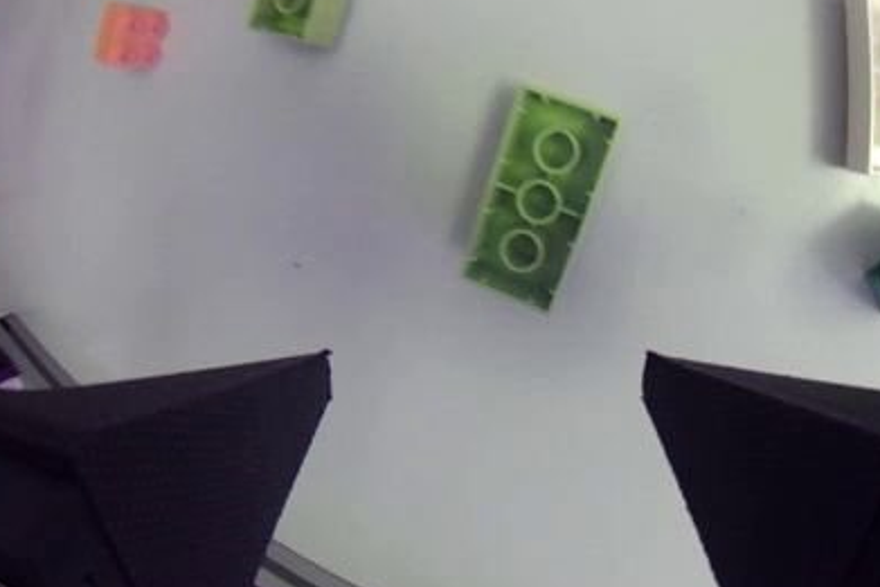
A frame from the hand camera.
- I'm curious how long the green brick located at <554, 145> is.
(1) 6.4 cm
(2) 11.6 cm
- (1)
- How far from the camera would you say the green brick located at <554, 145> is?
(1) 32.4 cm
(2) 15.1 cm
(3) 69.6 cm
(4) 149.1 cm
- (2)
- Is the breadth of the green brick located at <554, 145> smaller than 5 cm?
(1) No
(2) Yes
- (2)
